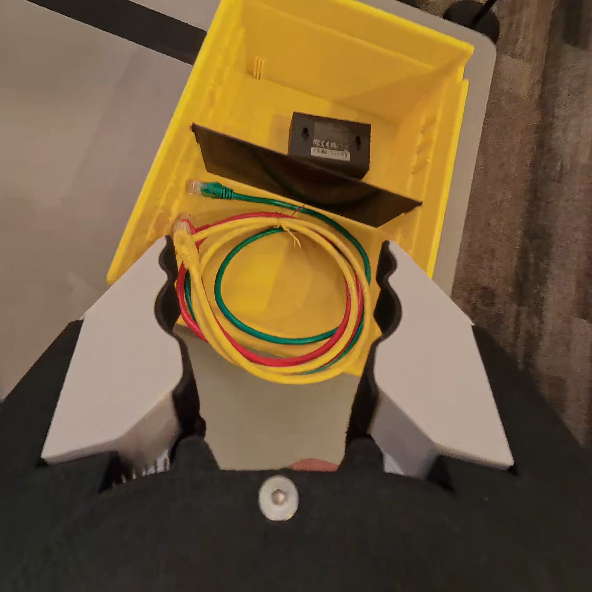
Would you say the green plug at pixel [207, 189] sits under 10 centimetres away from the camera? no
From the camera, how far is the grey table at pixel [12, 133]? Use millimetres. 296 millimetres
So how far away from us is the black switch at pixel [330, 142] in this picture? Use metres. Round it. 0.33 metres
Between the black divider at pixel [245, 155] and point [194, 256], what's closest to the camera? point [194, 256]
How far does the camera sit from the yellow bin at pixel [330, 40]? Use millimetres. 291 millimetres
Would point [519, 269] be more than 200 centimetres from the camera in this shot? no
